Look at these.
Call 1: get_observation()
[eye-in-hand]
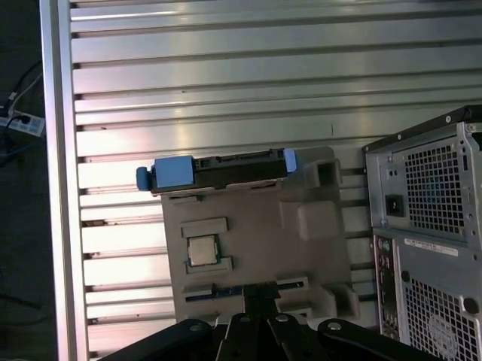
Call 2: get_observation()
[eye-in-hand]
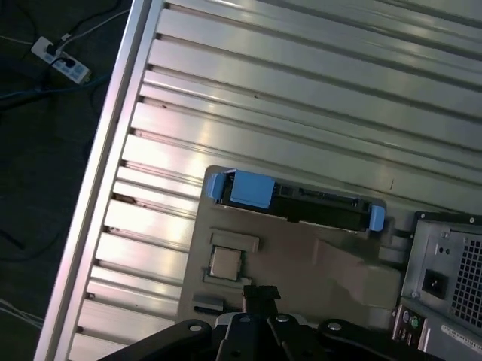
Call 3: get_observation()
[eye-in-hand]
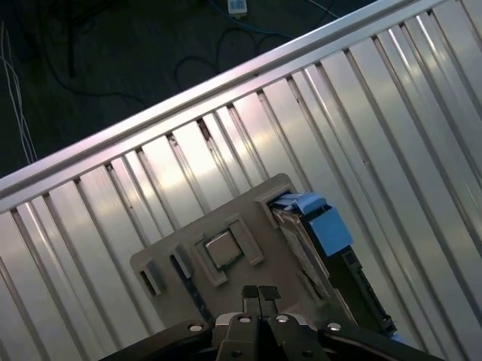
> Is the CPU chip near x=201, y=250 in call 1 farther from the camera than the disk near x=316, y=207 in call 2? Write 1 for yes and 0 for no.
1
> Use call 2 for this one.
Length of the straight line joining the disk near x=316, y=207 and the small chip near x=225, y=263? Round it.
17 cm.
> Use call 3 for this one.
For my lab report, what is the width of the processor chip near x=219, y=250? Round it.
3 cm.
